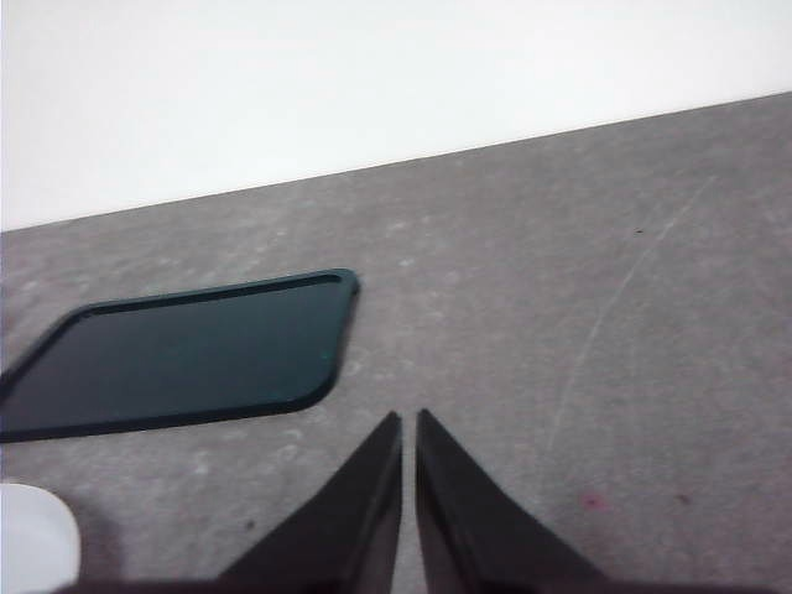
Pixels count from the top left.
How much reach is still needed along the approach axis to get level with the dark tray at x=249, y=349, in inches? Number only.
9.8
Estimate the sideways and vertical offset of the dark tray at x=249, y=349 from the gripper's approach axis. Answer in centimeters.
11.1 left, 10.6 down
